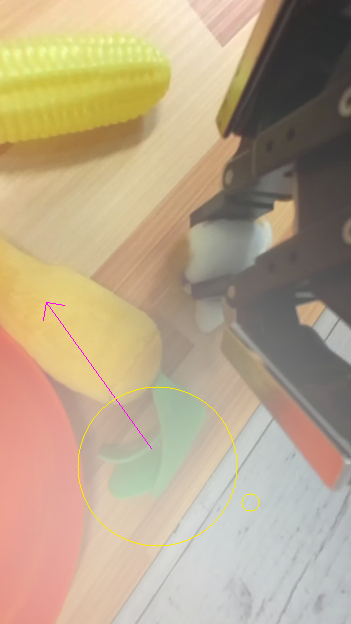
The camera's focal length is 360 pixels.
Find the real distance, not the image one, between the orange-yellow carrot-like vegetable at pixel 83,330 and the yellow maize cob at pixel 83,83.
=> 9.2 centimeters
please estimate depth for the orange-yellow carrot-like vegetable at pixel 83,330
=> 13.0 centimeters
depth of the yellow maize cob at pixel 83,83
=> 13.3 centimeters
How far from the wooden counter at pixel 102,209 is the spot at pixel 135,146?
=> 3.6 centimeters
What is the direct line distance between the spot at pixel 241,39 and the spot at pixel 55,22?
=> 9.8 centimeters
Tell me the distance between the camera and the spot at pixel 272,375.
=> 9.9 centimeters
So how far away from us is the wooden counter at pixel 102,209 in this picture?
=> 16.8 centimeters
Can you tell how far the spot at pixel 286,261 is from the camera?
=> 8.8 centimeters
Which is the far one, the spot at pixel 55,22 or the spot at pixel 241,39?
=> the spot at pixel 241,39
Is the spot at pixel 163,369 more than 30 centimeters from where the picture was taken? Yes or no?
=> no
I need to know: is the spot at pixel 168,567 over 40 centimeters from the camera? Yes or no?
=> no
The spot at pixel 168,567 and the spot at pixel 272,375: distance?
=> 12.5 centimeters
